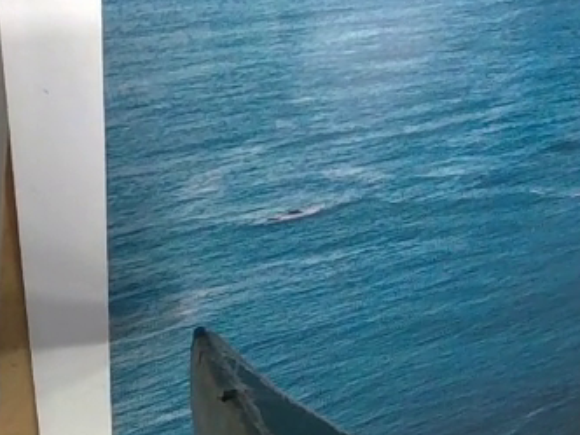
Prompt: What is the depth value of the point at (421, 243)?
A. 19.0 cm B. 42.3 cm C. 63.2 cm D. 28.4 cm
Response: A.

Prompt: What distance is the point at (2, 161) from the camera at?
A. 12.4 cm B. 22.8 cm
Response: A.

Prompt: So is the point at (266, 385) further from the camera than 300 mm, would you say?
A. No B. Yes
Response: A.

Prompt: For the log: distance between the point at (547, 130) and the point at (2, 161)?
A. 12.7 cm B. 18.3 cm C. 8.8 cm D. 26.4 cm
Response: A.

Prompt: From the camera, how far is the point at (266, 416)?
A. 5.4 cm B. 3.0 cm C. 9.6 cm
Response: C.

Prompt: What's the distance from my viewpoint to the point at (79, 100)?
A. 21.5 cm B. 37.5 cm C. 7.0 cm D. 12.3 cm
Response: D.

